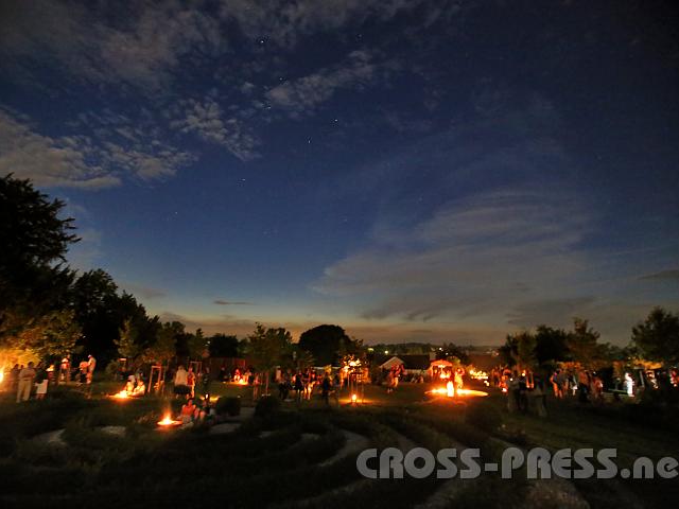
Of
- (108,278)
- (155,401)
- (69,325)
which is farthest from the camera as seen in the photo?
(108,278)

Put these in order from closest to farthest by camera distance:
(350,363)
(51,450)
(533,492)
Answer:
(533,492) → (51,450) → (350,363)

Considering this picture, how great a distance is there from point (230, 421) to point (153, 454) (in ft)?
28.1

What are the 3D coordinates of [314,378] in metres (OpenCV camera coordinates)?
(-2.48, 12.18, 39.87)

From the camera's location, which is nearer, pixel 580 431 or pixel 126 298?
pixel 580 431

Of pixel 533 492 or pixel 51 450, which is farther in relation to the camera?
pixel 51 450

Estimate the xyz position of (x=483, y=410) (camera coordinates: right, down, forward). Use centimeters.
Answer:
(602, 659, 1722)

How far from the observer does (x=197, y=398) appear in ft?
86.7

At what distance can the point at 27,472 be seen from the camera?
905 centimetres

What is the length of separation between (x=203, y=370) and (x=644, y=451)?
5202 centimetres

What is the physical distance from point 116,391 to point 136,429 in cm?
1813

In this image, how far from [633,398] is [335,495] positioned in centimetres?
3547

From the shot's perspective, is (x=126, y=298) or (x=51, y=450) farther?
(x=126, y=298)

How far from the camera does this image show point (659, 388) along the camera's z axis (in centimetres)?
2694

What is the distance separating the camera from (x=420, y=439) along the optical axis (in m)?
15.1

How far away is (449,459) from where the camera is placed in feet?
40.2

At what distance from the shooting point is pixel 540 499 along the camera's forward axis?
900 centimetres

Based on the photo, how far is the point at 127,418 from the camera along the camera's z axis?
17938 mm

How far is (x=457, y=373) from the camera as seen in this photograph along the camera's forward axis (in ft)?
132

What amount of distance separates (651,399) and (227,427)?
25.3 metres

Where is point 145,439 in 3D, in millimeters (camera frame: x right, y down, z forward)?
(-6754, 6464, 13996)

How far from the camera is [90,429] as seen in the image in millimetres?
14958

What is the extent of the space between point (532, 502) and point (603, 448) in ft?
28.2
